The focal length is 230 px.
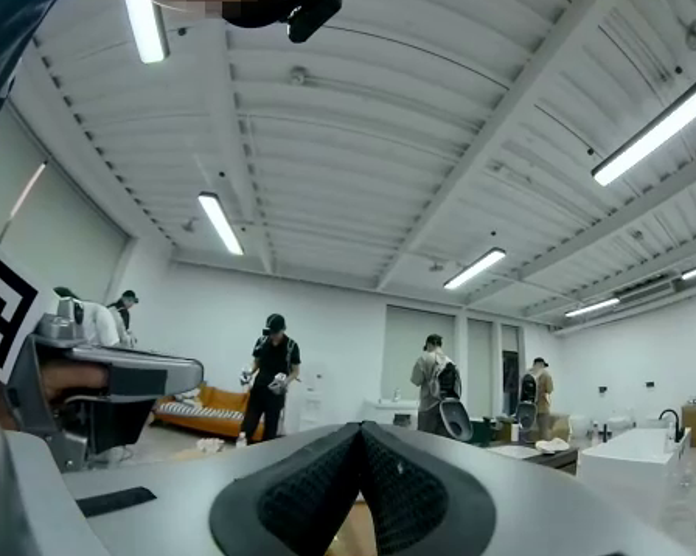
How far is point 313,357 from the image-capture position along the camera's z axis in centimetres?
361.3

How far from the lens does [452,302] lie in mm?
4219

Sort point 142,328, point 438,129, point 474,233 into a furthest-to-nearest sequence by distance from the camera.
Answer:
1. point 142,328
2. point 474,233
3. point 438,129

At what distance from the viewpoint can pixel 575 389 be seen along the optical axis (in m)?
3.448

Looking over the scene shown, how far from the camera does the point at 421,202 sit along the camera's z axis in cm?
230.3

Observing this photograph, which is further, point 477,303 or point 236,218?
point 477,303

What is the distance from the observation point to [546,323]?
14.375 feet

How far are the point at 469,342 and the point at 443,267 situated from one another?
2.405m

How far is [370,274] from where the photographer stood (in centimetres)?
400.8

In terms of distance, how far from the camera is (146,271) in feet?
10.339

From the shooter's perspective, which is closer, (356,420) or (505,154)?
(505,154)

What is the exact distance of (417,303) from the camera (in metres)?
4.337

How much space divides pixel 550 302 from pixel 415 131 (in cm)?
435.2

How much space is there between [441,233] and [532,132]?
4.914 feet

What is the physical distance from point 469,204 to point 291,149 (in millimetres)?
1752

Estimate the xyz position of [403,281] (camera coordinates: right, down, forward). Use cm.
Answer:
(98.3, 5.9, 413.0)

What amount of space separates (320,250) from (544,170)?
9.365 feet

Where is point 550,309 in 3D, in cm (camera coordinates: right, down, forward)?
(398.5, 51.1, 369.4)

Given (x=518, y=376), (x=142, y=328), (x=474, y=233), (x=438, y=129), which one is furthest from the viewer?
(x=518, y=376)

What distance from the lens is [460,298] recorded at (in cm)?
426.6

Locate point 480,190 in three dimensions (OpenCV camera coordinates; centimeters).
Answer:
(122.6, -85.5, 199.3)

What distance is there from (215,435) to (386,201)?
3.561 m

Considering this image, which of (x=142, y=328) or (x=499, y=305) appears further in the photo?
(x=499, y=305)
